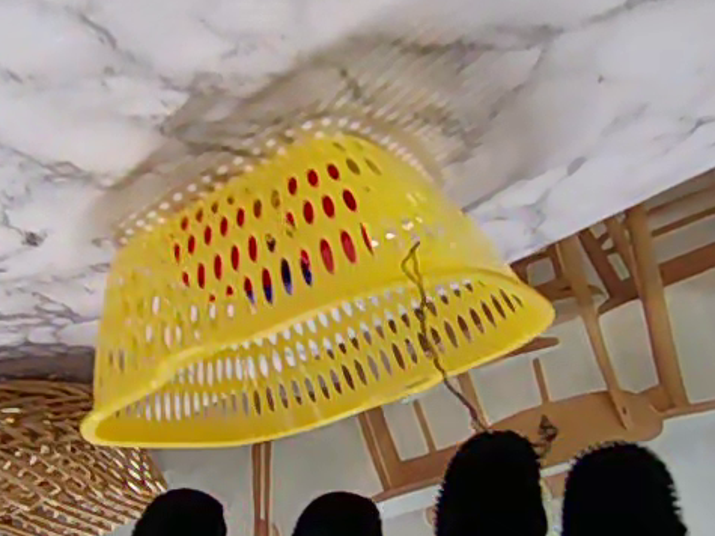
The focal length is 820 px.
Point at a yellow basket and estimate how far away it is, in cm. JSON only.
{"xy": [270, 327], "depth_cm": 23.9}
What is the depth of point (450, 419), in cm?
79.1
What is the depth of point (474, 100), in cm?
28.5
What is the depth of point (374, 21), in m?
0.23
